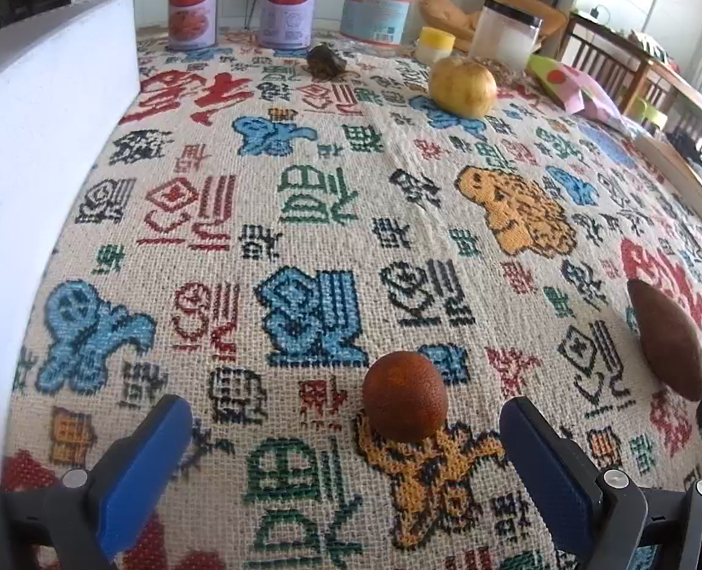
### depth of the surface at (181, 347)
The surface at (181, 347) sits about 13.7 cm away.

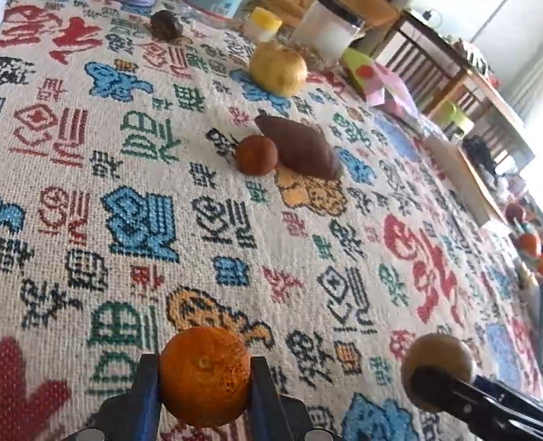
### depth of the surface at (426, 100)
The surface at (426, 100) sits about 203.8 cm away.

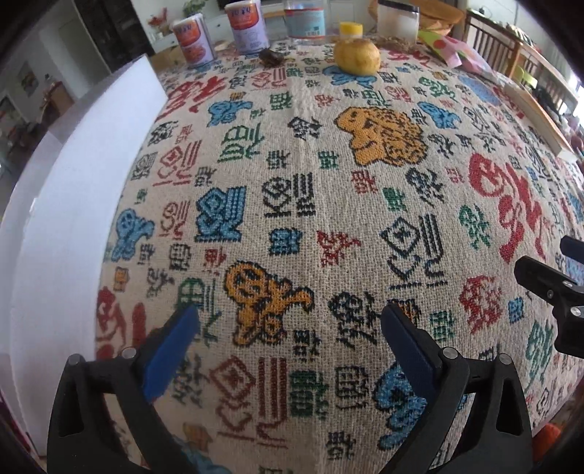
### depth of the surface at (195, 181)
The surface at (195, 181) sits about 19.1 cm away.

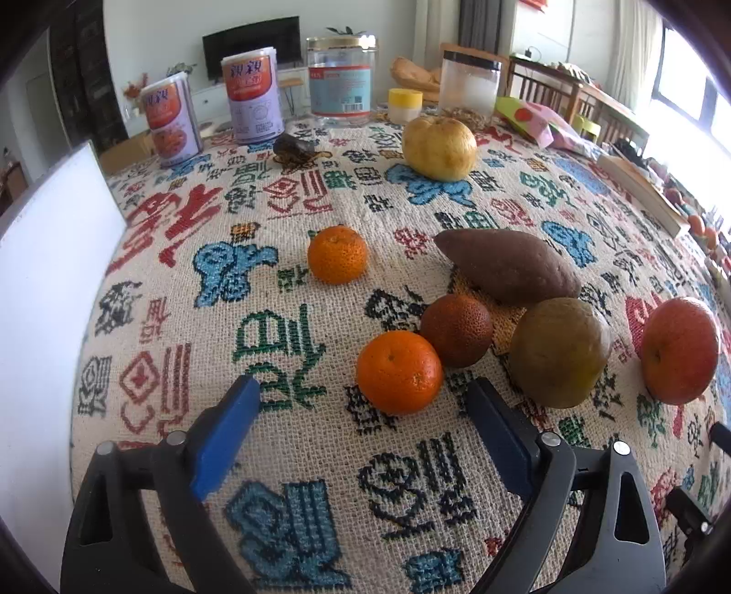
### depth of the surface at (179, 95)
The surface at (179, 95) sits about 21.2 cm away.

